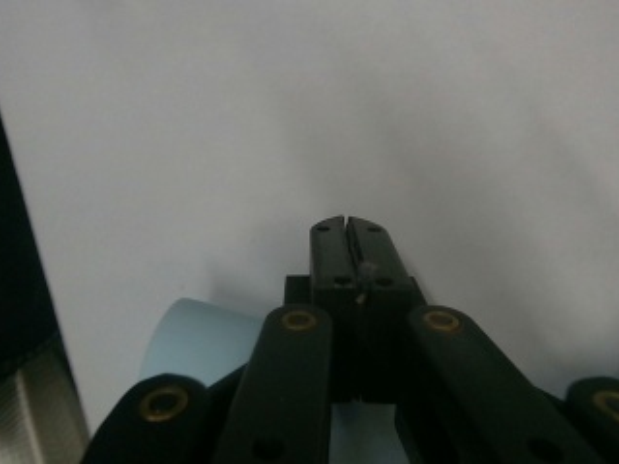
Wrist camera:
### distance from the pale blue handle at x=192, y=341 to pixel x=103, y=122 in centimetres? Round it.
9

### Can you tell how far the pale blue handle at x=192, y=341 is from the camera in centimetres? Round it.
9

### does pixel x=594, y=97 sit further than 6 cm away from the lens
yes

